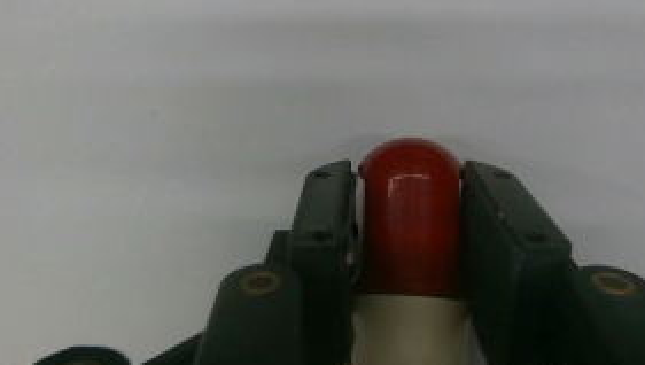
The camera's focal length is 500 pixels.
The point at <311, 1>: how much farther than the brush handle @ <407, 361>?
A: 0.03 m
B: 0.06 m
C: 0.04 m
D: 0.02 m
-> B: 0.06 m
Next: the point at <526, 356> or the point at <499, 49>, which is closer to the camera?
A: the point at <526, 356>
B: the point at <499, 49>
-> A: the point at <526, 356>
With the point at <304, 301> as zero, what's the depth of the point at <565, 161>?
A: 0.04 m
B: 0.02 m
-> A: 0.04 m
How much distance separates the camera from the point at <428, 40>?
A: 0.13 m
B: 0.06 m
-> A: 0.13 m
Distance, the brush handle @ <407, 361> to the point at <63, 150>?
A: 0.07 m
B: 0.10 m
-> B: 0.10 m
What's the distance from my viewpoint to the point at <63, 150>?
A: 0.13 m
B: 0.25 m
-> A: 0.13 m
